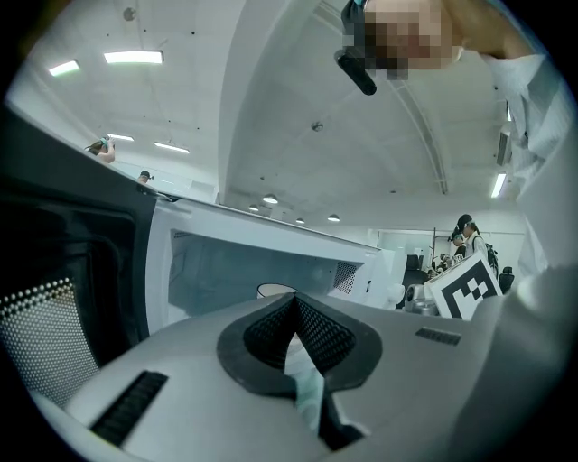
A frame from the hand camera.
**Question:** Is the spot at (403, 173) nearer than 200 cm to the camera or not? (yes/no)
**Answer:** no

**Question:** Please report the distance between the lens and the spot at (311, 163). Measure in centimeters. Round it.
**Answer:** 390 cm

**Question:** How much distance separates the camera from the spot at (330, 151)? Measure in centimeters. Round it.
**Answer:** 322 cm

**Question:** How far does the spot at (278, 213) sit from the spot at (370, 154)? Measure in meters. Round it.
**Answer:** 5.36 m

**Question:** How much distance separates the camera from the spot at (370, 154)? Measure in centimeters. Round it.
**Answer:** 296 cm

